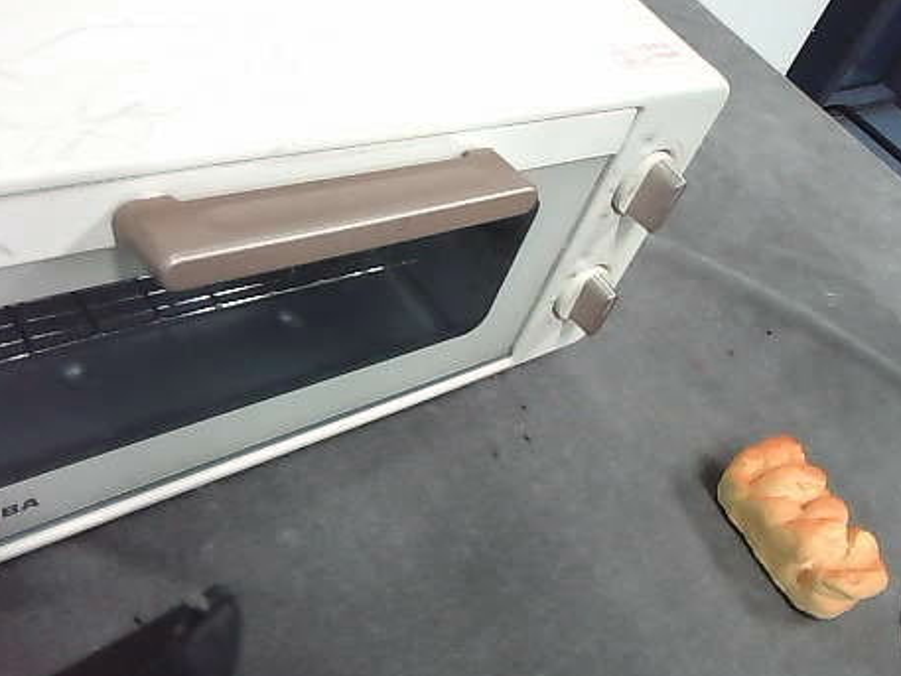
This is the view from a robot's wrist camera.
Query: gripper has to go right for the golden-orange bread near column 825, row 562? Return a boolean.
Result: True
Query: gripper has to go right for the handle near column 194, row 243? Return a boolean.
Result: False
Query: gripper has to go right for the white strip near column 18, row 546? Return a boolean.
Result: False
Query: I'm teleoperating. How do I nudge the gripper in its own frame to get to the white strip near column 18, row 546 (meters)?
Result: Left 0.203 meters, then down 0.096 meters, then forward 0.181 meters
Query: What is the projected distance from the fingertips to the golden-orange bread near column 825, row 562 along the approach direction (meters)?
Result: Around 0.307 meters
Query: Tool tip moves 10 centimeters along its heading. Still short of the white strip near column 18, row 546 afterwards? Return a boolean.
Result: True
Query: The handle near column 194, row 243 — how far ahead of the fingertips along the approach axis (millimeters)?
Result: Around 131 millimeters
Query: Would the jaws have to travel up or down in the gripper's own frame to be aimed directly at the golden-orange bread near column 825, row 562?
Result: Down
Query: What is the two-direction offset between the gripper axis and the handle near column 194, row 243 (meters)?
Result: Left 0.101 meters, then up 0.024 meters
